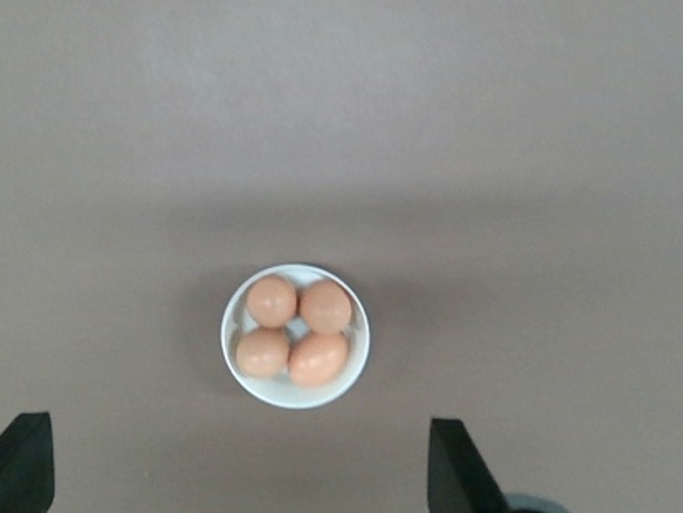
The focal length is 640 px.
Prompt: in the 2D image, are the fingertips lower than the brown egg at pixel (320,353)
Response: Yes.

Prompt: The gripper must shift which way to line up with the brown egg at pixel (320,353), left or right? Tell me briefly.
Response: Confirmed: right.

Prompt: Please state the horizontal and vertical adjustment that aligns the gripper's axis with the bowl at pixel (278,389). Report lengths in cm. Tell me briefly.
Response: Go 0.6 centimeters to the right and 13.9 centimeters down.

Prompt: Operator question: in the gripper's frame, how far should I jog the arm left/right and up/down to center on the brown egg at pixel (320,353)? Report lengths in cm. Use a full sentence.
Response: The gripper should go 3.9 centimeters to the right and 10.6 centimeters down.

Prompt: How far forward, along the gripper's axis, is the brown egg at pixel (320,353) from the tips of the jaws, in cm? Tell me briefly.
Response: I'd say 34.3 centimeters.

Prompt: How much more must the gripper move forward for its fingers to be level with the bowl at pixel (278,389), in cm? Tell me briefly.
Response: 34.8 centimeters more.

